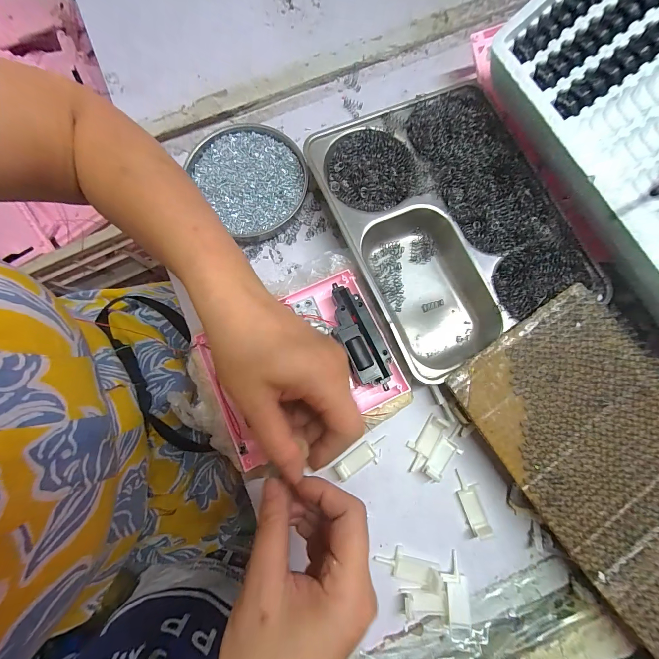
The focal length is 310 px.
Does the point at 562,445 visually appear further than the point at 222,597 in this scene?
No

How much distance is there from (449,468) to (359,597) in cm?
18.2

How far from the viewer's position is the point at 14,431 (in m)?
0.166

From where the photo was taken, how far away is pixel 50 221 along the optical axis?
648 mm

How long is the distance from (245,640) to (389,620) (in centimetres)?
19.9

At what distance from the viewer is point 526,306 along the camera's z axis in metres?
0.292

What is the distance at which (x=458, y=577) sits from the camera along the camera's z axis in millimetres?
275

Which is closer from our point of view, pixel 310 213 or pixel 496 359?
pixel 496 359

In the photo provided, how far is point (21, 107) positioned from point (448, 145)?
34.8cm

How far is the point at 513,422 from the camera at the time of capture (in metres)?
0.269

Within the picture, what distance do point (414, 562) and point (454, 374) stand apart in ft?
0.592

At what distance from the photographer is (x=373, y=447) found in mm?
306

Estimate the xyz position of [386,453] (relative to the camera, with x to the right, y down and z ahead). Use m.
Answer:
(0.057, 0.124, 0.307)

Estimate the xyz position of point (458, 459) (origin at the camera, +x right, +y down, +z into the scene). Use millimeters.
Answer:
(128, 129, 305)

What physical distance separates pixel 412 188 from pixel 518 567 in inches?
14.97

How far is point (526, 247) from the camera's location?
301 millimetres

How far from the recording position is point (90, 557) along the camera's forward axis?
0.621 ft

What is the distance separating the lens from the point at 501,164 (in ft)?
1.053

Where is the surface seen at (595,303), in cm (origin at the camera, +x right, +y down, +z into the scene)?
(24.8, -2.4, 28.6)

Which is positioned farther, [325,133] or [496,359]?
[325,133]

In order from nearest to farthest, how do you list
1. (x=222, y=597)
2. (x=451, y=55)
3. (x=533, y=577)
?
(x=533, y=577), (x=451, y=55), (x=222, y=597)

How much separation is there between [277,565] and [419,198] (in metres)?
0.325

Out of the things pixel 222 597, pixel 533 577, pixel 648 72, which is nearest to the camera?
pixel 648 72
